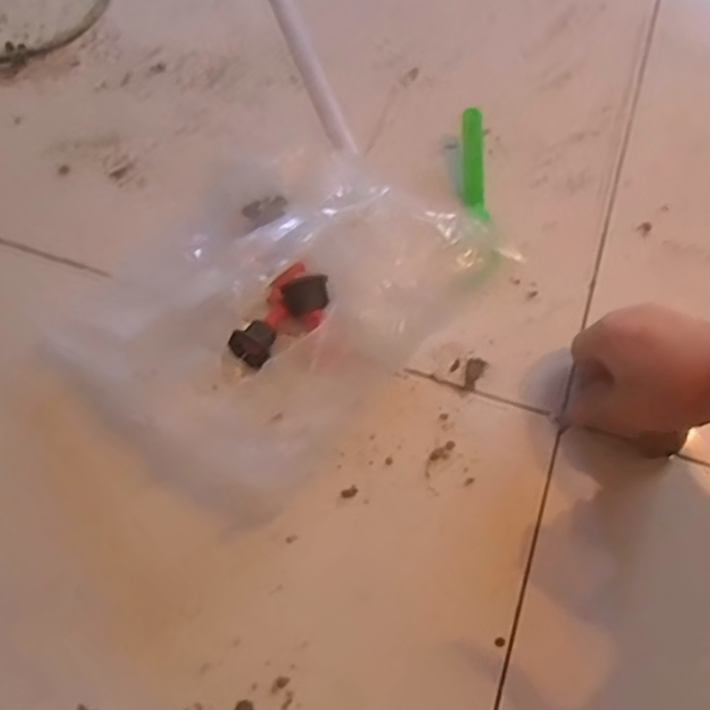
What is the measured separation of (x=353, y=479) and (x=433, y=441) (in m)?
0.057

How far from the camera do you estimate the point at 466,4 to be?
1.856ft

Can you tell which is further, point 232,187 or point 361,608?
point 232,187

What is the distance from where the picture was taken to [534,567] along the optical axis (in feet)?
1.360

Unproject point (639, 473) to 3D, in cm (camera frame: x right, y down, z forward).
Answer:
(18.1, 7.5, 43.0)

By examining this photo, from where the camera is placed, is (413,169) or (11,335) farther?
(413,169)

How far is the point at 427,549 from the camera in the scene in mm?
413

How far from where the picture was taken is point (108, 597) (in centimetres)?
40.7

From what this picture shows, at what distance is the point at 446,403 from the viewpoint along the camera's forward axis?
1.465 feet

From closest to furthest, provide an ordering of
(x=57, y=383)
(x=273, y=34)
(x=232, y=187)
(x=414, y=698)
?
(x=414, y=698) < (x=57, y=383) < (x=232, y=187) < (x=273, y=34)

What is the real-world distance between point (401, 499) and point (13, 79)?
1.426 ft

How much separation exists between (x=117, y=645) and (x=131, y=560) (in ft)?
0.157

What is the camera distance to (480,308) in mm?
466

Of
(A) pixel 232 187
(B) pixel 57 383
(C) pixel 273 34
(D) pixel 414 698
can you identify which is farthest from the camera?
(C) pixel 273 34

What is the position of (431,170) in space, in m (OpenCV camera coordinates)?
(0.056, -0.136, 0.499)

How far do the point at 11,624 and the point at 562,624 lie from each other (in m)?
0.326

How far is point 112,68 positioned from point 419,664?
0.483 m

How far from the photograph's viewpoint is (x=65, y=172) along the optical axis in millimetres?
502

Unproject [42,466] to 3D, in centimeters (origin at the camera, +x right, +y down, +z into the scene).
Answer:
(-19.6, 7.0, 42.3)

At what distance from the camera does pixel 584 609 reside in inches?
16.03

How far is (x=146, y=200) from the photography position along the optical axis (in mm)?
494

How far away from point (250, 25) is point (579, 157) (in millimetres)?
283
